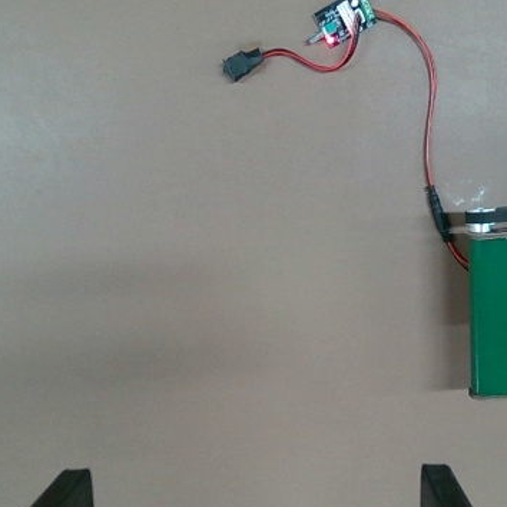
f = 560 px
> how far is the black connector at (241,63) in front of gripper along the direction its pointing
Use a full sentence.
The forward offset of the black connector at (241,63) from the gripper's fingertips along the gripper's axis is 37.6 centimeters.
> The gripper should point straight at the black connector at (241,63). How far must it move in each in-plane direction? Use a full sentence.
Depth aside, aligning with the black connector at (241,63) needs a move of 4.1 centimeters to the left and 22.3 centimeters up.
